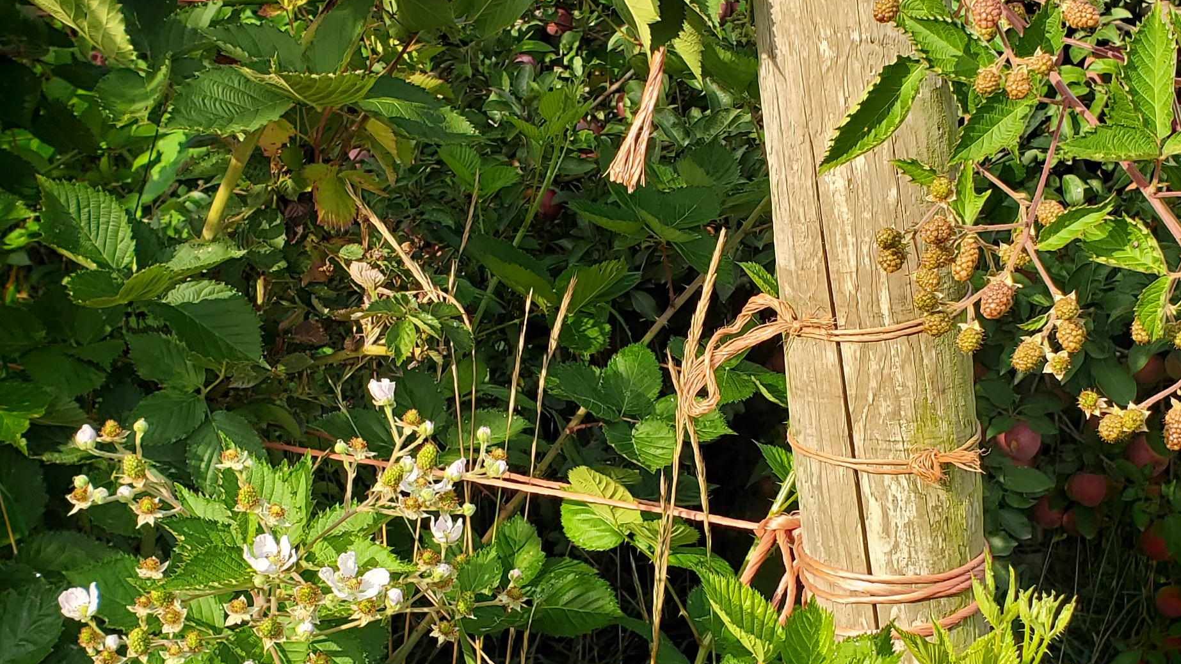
the depth at the serrated green leaf near (1152, 72)? approx. 824 millimetres
Give me a length estimate for the serrated green leaf near (1152, 72). approx. 67 millimetres
